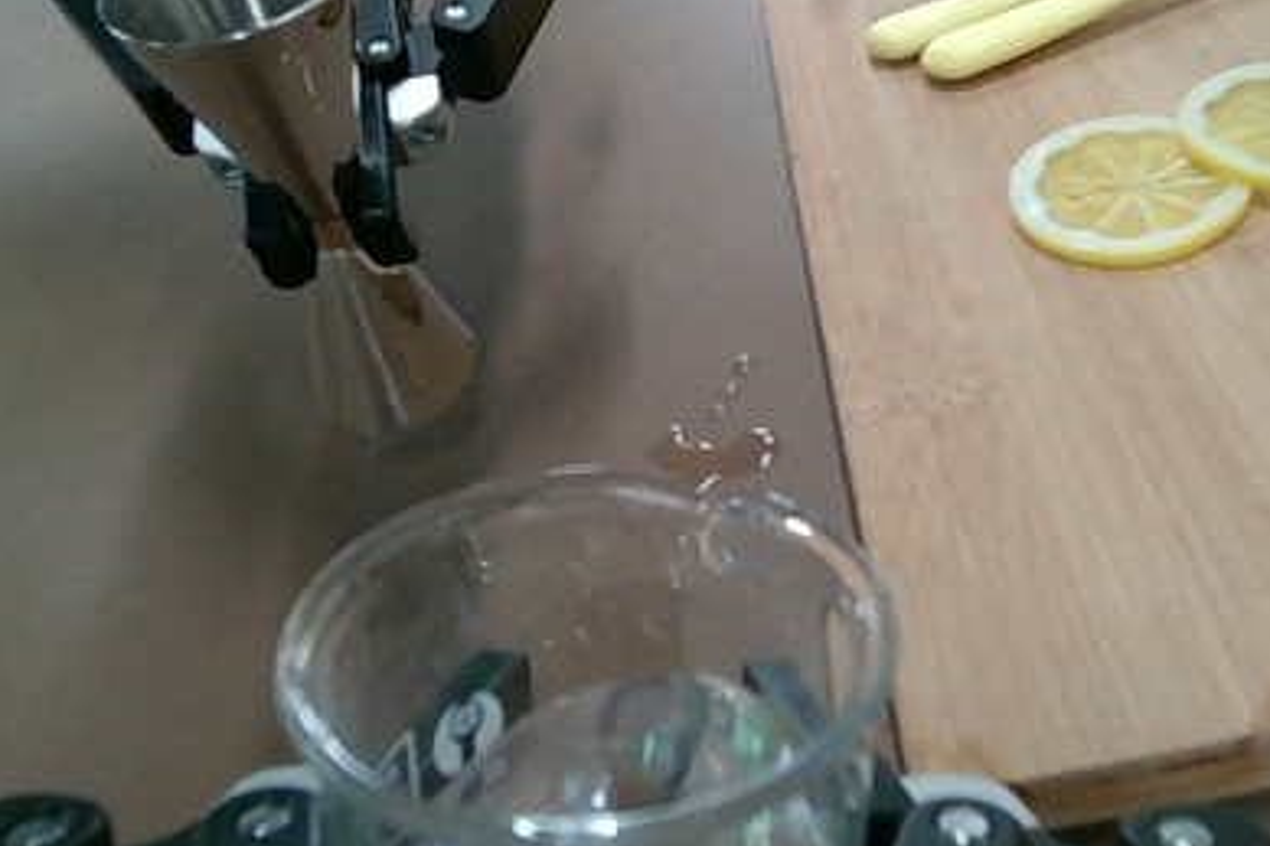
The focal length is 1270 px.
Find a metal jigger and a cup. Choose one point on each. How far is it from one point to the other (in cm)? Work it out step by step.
Metal jigger: at (233, 1), depth ≈ 22.4 cm
Cup: at (579, 697), depth ≈ 13.0 cm
Offset across the image ≈ 11.6 cm
Depth offset = 22.4 - 13.0 = 9.4 cm
Straight-line distance = √(offset across the image² + depth offset²) = √(11.6² + 9.4²) = 14.9 cm
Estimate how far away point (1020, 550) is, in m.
0.235
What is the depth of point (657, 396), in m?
0.325
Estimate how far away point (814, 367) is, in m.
0.319
